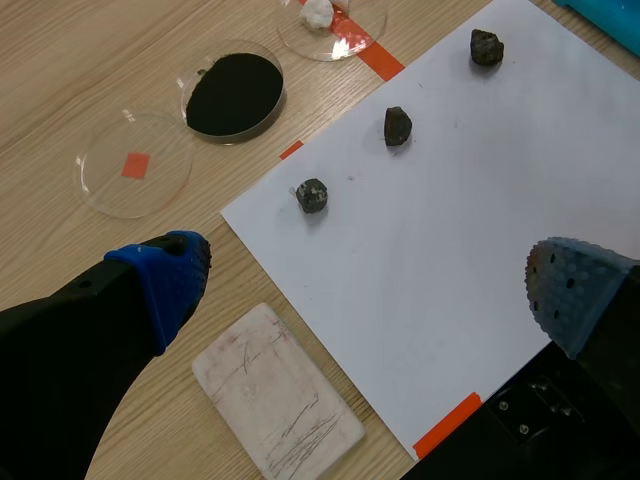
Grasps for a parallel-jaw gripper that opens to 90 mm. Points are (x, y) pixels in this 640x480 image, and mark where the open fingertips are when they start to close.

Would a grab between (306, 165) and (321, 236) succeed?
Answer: Yes

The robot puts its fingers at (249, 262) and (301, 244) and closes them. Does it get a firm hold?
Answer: No

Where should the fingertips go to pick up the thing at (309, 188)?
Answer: [[284, 208], [342, 191]]

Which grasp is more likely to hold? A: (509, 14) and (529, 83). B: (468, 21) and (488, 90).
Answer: B

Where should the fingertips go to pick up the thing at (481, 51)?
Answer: [[454, 38], [514, 68]]

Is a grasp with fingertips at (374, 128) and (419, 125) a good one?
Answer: Yes

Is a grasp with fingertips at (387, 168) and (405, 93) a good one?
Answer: Yes

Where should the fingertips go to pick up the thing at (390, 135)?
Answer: [[370, 131], [424, 128]]

